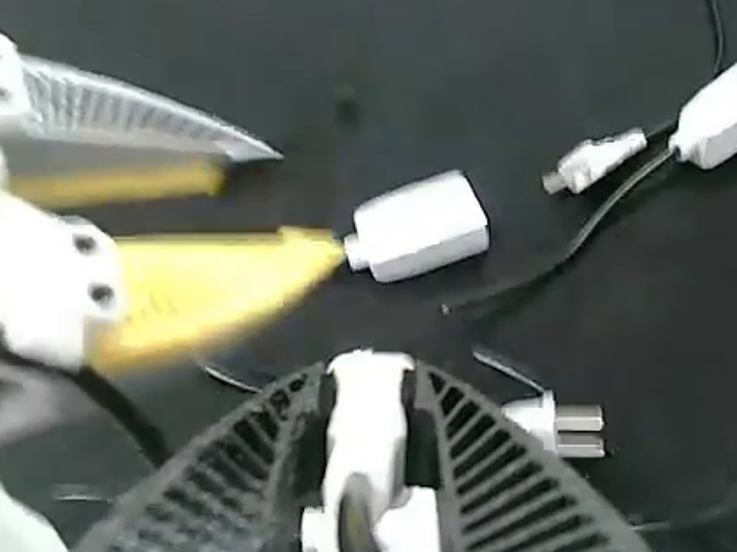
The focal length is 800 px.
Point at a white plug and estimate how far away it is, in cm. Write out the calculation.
Position in the image: (435, 208)
Edge pixels: (347, 251), (480, 207)
Size in the image = sqrt((480 - 347)**2 + (251 - 207)**2) = 140 px
Actual size ~ 5.8 cm
Distance from the camera = focal length * actual size / size in the image = 800 * 5.8 / 140 = 33.1 cm
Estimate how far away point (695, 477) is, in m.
0.266
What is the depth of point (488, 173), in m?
0.343
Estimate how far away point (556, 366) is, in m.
0.294
